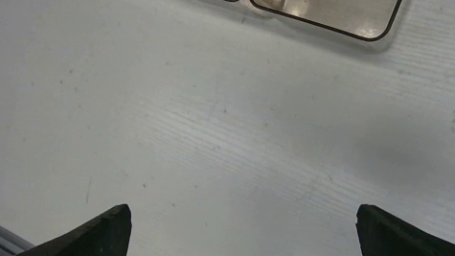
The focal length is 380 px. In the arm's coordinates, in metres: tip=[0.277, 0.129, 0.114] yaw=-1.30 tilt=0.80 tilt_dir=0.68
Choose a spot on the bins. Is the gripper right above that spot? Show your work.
Bins: pixel (338, 13)
Spot straight below the gripper: (312, 166)
Offset right in the picture ≈ 0.016 m
Offset up in the picture ≈ 0.102 m
Picture right, in the arm's axes = (cos(yaw), sin(yaw)) = (cos(-1.30), sin(-1.30)) = (0.267, -0.964)
Picture up, in the arm's axes = (-sin(yaw), cos(yaw)) = (0.964, 0.267)
Move = offset right · picture right + offset up · picture up = 0.016 · (0.267, -0.964) + 0.102 · (0.964, 0.267) = (0.103, 0.012) m
New position = tip + move = (0.277, 0.129) + (0.103, 0.012) = (0.380, 0.141) m
Length of the move = √(0.103² + 0.012²) = 0.104 m
Lined up (within 0.02 m)? 0.104 ≥ 0.02, so no
